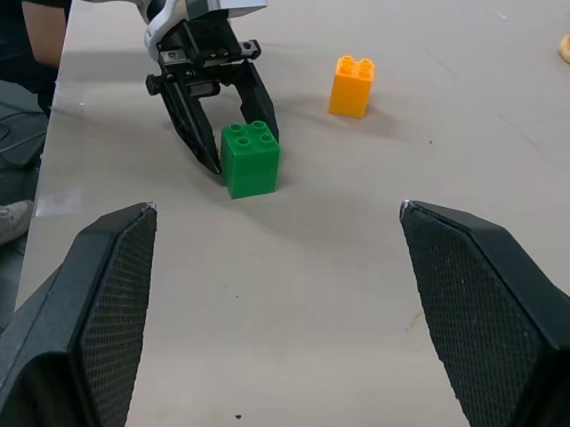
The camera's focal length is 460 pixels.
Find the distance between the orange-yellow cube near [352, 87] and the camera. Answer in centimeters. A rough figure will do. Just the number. 36
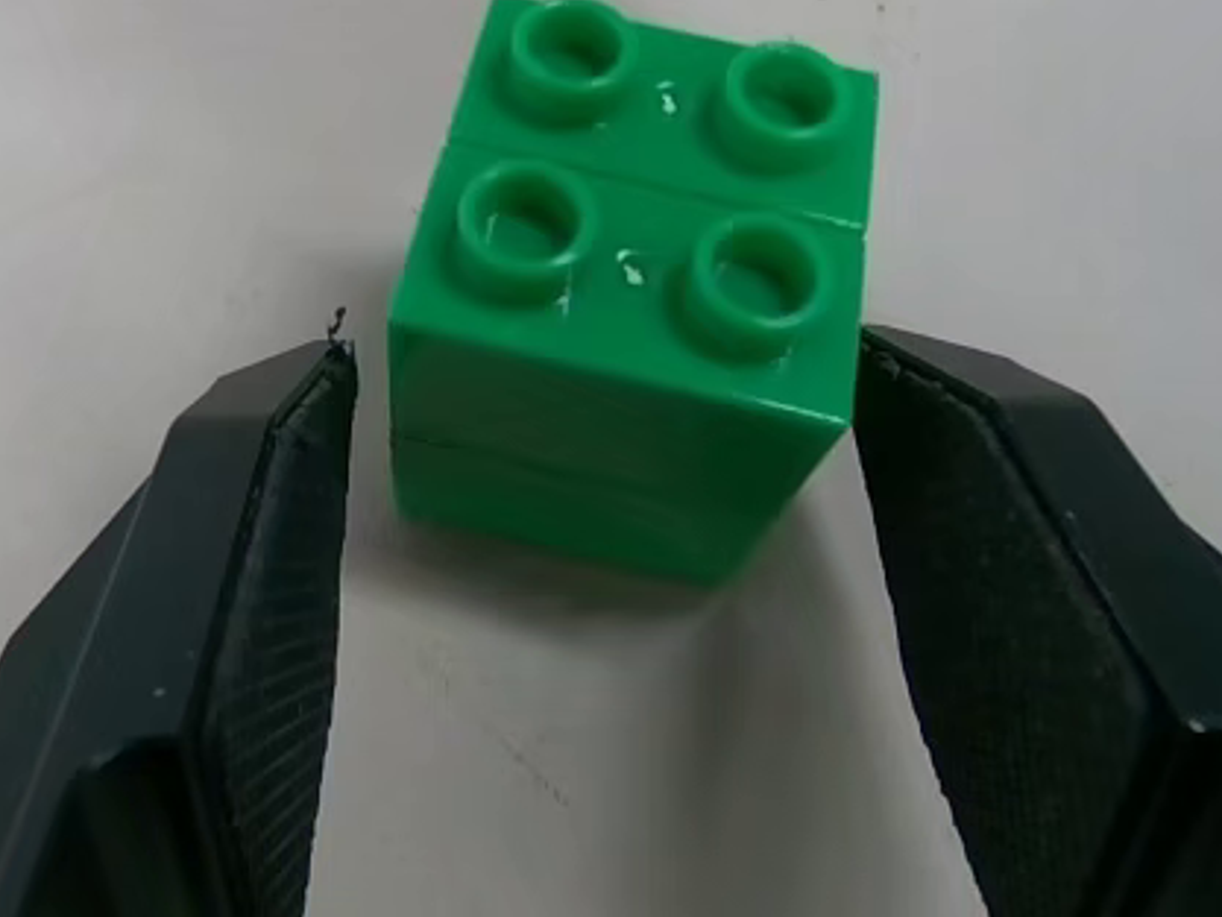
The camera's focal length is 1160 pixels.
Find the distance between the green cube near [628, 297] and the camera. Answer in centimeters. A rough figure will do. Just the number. 9
